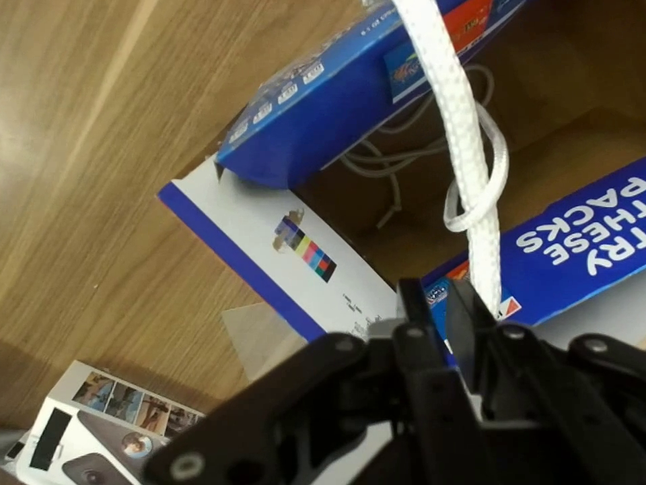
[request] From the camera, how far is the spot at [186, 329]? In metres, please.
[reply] 0.527 metres
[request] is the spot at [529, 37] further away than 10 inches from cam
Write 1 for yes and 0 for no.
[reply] 1
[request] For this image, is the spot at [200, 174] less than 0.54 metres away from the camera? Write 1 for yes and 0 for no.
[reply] 1
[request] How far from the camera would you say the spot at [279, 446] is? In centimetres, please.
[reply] 9.3 centimetres
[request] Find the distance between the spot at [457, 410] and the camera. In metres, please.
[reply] 0.089 metres
